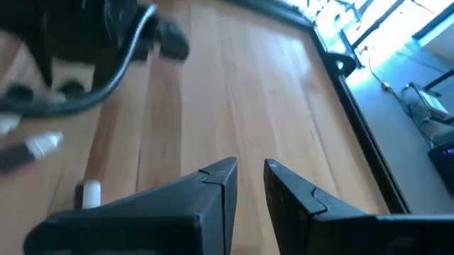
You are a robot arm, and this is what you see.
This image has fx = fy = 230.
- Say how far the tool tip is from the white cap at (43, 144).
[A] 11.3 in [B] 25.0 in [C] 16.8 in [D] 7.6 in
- [D] 7.6 in
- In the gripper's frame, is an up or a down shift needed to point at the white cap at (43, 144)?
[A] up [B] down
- [B] down
